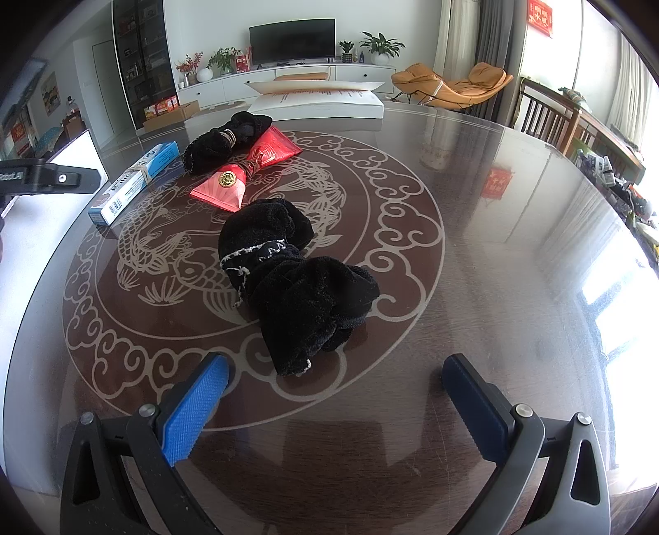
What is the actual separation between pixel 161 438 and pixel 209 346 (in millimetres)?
70

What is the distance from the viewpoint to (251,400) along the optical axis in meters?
0.104

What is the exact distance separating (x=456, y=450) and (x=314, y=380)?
76 mm

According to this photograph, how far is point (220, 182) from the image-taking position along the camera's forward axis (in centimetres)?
17.4

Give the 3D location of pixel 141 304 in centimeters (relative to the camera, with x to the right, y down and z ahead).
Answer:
(-12.8, 1.5, 13.3)

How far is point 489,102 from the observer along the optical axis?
1554 mm

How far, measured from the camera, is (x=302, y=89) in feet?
1.130

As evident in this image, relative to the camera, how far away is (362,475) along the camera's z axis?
84mm

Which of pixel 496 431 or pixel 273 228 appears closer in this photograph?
pixel 496 431

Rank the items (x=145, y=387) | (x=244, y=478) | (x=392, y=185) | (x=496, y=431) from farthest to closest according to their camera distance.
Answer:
(x=392, y=185), (x=145, y=387), (x=244, y=478), (x=496, y=431)

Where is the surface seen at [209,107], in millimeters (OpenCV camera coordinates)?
(-1426, -2000, 2133)

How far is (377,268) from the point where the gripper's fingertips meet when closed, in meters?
0.055

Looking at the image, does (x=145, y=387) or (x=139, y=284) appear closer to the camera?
(x=145, y=387)

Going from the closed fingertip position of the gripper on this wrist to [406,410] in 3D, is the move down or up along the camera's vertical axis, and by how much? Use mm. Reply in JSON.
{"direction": "down", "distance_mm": 21}

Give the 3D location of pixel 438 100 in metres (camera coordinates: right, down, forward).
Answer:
(0.762, -1.324, 1.381)

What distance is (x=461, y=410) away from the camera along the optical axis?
8.3 centimetres

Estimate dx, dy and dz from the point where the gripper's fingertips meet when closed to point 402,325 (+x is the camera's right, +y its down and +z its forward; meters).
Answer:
(0.034, -0.014, -0.003)

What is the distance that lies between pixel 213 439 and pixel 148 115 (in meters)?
3.390

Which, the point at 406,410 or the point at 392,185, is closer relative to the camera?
the point at 406,410

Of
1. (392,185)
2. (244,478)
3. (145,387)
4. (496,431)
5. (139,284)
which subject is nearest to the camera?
(496,431)

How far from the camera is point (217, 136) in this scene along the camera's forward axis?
206mm

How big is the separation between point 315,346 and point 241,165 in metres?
0.172

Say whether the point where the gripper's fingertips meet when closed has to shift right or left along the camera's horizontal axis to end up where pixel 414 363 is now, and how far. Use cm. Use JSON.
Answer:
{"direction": "right", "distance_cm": 3.8}

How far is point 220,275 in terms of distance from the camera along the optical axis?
5.76 inches

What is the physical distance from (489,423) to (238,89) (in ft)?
10.096

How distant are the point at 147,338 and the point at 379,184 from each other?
0.208 metres

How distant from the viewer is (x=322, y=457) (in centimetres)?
9.0
